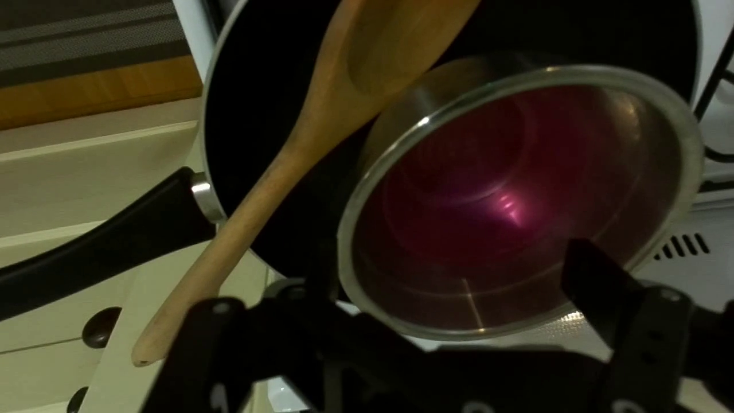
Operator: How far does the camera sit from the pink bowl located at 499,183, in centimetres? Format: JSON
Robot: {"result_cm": 27.0}
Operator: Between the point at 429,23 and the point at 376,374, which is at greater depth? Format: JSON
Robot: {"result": "point at 429,23"}
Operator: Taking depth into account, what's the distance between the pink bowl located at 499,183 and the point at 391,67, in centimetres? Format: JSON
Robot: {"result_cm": 10.7}
